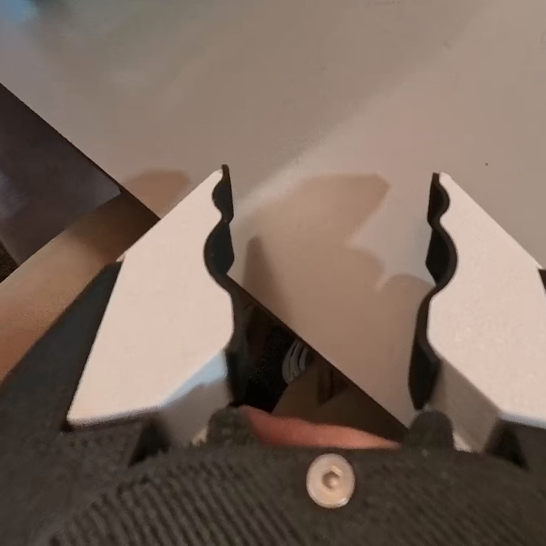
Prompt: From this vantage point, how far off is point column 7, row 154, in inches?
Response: Its depth is about 25.3 inches.

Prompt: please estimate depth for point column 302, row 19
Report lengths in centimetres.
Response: It's roughly 20.3 centimetres from the lens.

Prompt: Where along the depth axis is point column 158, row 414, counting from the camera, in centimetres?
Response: Roughly 6.9 centimetres.

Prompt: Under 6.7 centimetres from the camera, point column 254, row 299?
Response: no

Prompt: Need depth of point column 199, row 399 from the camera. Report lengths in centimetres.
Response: 7.4 centimetres, roughly.

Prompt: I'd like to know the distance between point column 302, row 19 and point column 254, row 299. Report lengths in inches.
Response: The distance is about 6.3 inches.

